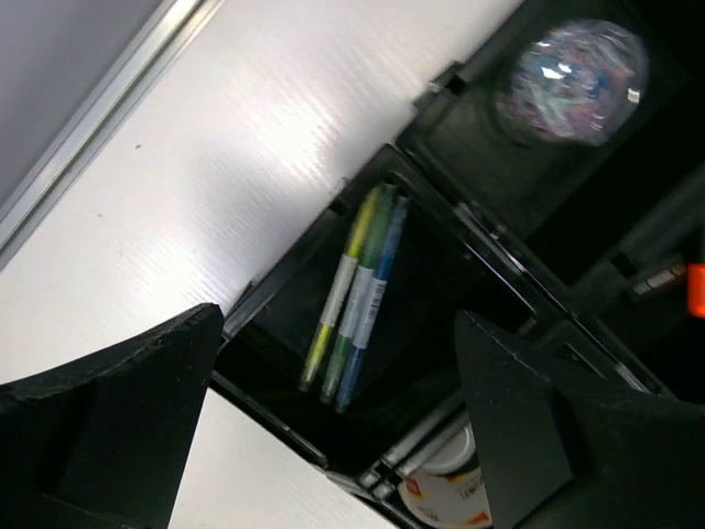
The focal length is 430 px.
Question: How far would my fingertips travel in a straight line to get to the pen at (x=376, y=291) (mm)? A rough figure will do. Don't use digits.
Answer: One hundred twenty-six millimetres

